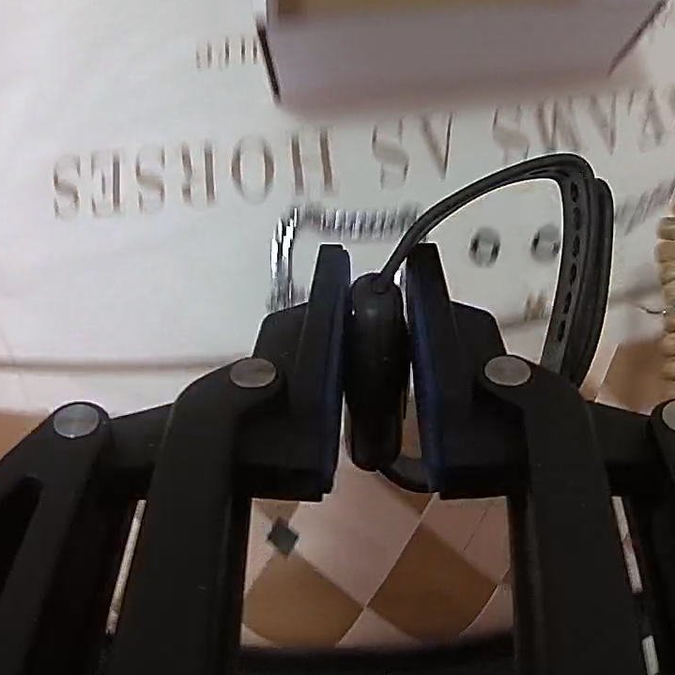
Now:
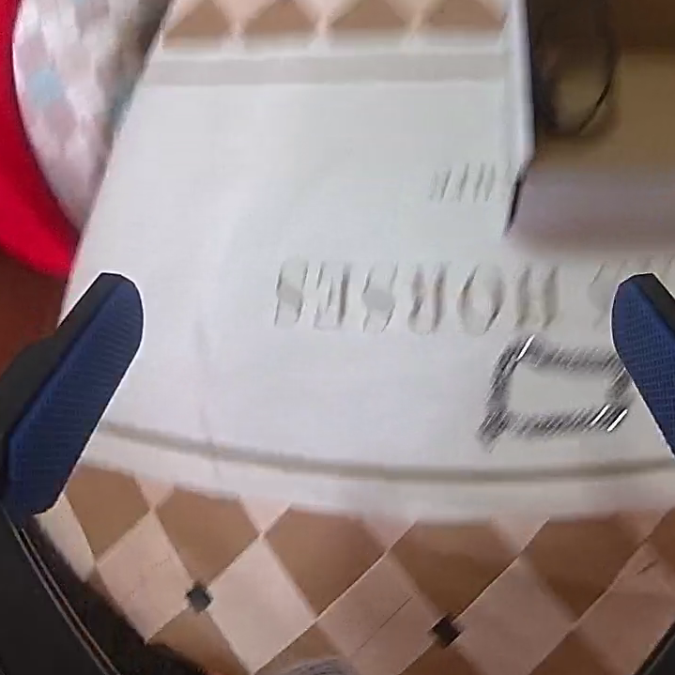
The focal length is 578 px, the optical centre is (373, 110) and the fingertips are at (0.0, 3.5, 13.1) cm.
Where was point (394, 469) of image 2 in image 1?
[187, 360]
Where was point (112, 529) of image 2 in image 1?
out of view
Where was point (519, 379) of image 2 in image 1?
[299, 248]
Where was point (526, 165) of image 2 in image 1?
[267, 16]
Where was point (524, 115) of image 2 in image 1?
out of view
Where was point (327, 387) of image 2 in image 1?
[110, 280]
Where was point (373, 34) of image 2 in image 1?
out of view
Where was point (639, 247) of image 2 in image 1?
[419, 103]
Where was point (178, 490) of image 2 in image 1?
out of view
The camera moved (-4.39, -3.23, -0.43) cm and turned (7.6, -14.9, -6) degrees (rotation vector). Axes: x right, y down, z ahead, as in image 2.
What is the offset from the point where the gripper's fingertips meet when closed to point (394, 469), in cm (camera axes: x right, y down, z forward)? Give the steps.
Match in image 1: (187, 360)
Lens distortion: too large to triangulate
Depth ≈ 22.9 cm
Right of the camera ≈ 1.0 cm
Down from the camera ≈ 16.5 cm
From the fingertips = (right, down, depth) - fingertips = (1.0, 16.5, 22.9) - (0.0, 3.5, 13.1) = (1.0, 13.0, 9.8) cm
Between the fingers? no
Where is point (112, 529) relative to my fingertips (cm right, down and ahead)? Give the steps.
Match in image 1: out of view, so can't triangulate
Depth ≈ 21.9 cm
Right of the camera ≈ -13.6 cm
Down from the camera ≈ 21.8 cm
From the fingertips = (right, down, depth) - fingertips = (-13.6, 21.8, 21.9) - (0.0, 3.5, 13.1) = (-13.6, 18.3, 8.8) cm
Between the fingers? no
